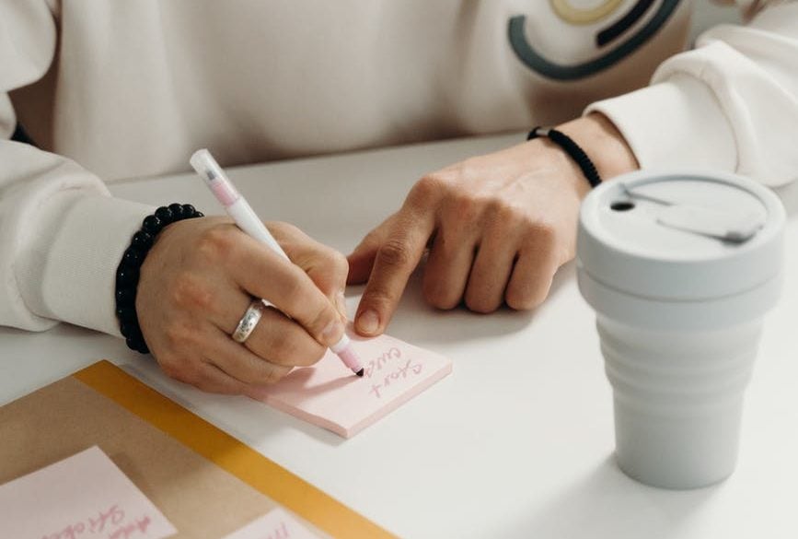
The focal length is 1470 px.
depth order the white cup lid at pixel (680,235) vs the black beaded bracelet at pixel (134,267) - farther: black beaded bracelet
the black beaded bracelet at pixel (134,267) estimated length (metres): 0.074
the collapsible silicone cup at pixel (679,312) grasp width (metres): 0.076
the white pen at pixel (255,230) grasp width (metres): 0.009
the white cup lid at pixel (680,235) or the white pen at pixel (255,230) larger: white pen
